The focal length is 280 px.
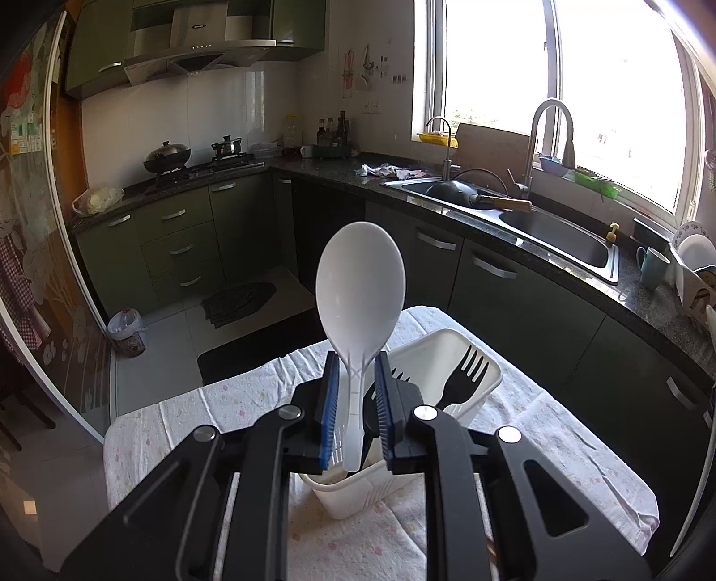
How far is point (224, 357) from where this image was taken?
1.29m

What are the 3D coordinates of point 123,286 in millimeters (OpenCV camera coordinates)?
(-1395, -42, 1217)

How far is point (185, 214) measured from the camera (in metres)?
1.31

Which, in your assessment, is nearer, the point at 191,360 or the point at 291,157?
the point at 191,360

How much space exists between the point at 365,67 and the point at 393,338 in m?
1.71

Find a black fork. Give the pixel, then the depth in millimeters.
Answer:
[465, 371], 188 millimeters

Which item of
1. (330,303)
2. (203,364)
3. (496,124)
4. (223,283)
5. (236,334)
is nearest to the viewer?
(330,303)

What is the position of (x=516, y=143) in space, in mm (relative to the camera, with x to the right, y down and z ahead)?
(664, -621, 872)

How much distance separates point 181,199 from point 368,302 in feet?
5.23

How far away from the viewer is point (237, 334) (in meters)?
1.45

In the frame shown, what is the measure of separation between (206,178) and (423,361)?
1.58 metres

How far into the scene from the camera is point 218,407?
30.5 centimetres

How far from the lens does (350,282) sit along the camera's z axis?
11.4 cm

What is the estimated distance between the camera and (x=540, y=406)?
0.30 m

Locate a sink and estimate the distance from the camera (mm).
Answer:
(555, 236), 777 mm

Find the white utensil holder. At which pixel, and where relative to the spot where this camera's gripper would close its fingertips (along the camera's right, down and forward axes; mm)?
(447, 344), offset (71, 5, 71)

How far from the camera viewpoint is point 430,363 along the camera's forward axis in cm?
20.5

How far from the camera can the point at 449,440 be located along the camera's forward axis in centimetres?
6.7

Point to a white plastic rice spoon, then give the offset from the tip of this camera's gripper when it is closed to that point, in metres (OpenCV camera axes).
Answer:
(360, 291), offset (0.002, -0.036, -0.017)

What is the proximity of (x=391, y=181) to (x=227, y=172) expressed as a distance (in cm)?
99.0

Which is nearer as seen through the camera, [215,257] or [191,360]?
[191,360]
